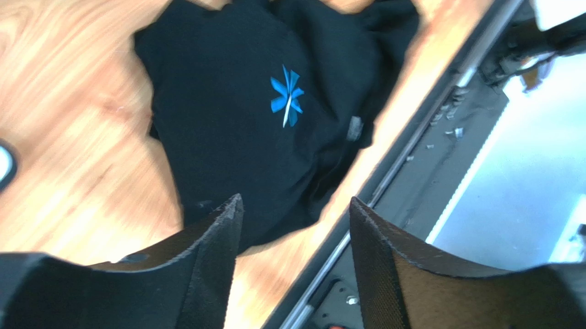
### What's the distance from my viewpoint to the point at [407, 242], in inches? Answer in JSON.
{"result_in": 3.6}

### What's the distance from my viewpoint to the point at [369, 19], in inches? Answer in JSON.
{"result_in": 14.7}

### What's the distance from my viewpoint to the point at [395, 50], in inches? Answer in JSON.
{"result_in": 15.0}

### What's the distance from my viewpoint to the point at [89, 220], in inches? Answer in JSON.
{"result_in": 11.3}

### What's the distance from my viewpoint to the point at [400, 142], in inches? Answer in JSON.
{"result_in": 17.5}

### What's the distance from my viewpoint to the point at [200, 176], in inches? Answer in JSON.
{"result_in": 11.8}

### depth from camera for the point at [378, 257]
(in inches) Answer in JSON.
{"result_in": 3.7}

